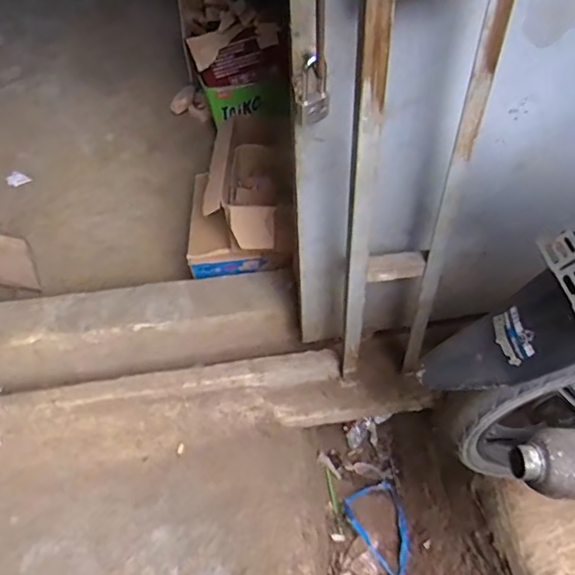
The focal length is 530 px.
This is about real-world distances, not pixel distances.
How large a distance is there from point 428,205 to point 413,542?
927mm

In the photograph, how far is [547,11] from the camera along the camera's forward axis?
0.820 meters

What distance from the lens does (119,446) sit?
1.395m

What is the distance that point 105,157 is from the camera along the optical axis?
219.1 centimetres

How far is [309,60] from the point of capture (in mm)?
768

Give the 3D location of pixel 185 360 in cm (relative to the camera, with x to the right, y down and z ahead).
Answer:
(-28.1, 19.9, 150.2)

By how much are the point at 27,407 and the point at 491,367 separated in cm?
115.3

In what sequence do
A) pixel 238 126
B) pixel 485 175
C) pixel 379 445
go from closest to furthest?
pixel 485 175
pixel 379 445
pixel 238 126

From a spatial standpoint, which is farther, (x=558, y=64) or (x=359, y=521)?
(x=359, y=521)

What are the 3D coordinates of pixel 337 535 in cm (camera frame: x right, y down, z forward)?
(14.1, 67.4, 148.1)

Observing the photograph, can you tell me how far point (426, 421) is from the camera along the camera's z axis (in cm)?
158.9

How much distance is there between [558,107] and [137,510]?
49.49 inches

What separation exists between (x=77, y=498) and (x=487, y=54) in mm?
1239

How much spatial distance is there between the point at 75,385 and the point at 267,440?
20.75 inches

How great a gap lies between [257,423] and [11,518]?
23.15 inches

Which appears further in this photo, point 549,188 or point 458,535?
point 458,535

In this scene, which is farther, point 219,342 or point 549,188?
point 219,342

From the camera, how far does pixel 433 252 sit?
43.92 inches

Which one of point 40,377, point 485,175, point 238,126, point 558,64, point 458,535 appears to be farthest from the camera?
point 238,126

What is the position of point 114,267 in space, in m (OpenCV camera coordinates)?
(-0.589, -0.073, 1.844)

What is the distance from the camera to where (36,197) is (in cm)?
213.6

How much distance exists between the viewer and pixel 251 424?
57.19 inches

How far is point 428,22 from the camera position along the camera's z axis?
2.533 feet
